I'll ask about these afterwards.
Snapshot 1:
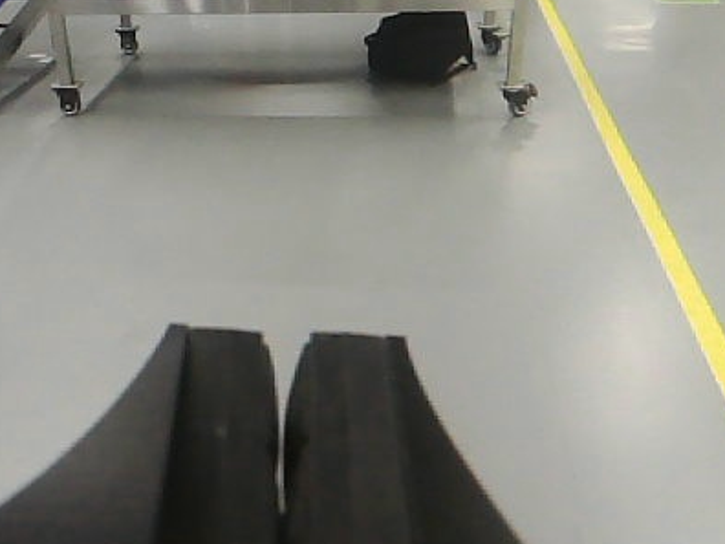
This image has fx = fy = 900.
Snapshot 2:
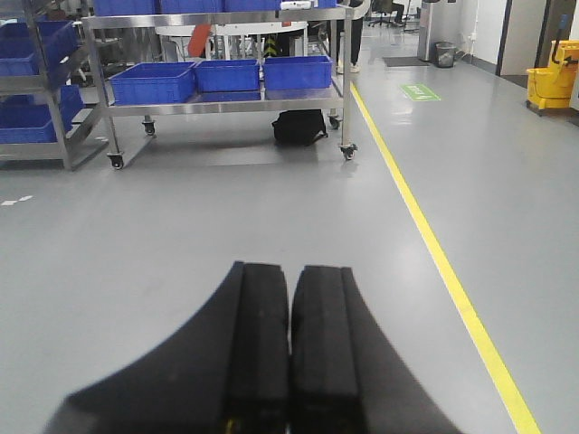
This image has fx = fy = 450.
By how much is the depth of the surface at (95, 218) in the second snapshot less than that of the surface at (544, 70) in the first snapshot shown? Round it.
3 feet
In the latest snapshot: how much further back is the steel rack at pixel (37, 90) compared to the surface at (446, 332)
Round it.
3 feet
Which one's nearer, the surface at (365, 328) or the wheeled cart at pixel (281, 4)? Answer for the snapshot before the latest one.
the surface at (365, 328)
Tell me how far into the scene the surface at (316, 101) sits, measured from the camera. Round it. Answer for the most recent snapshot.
8 feet
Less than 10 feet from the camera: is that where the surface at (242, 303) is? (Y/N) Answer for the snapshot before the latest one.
Y
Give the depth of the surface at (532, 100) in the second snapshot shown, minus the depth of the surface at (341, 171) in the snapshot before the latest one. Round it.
4 feet
